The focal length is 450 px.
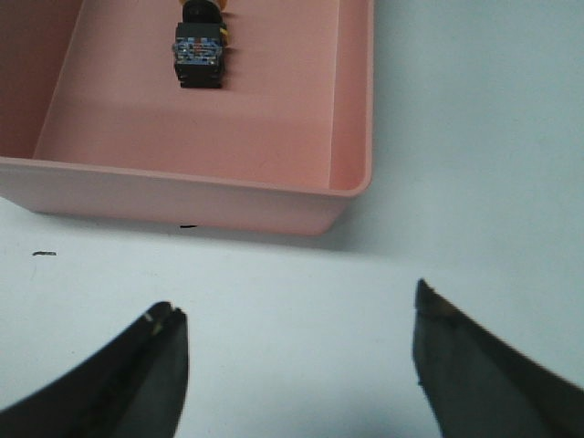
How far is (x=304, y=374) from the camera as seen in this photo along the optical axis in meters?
0.292

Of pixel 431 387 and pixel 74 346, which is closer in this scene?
pixel 431 387

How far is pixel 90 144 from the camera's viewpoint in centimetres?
33.9

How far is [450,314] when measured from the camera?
0.321 feet

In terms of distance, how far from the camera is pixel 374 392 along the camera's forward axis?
0.291m

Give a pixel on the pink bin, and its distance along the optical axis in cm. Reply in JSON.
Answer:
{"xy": [351, 137], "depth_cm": 27.8}

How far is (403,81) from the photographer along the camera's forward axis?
0.383m

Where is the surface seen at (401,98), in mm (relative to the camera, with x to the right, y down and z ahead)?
(94, -92, 377)

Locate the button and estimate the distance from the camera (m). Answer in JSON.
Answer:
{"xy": [202, 47], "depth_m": 0.342}

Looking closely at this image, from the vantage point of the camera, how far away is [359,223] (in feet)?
1.092

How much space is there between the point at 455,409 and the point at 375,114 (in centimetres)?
30.7

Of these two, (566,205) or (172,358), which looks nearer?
(172,358)

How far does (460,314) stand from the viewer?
0.324ft

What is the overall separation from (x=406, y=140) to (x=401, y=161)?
0.78 inches

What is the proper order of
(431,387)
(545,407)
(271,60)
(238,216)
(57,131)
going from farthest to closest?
1. (271,60)
2. (57,131)
3. (238,216)
4. (431,387)
5. (545,407)

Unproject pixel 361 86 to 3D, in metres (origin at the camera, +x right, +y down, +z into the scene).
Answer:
(0.042, -0.071, 0.263)

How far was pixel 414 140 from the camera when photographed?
36.3 cm

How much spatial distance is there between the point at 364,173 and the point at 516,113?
220 millimetres

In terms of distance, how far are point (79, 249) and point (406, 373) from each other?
0.236 metres
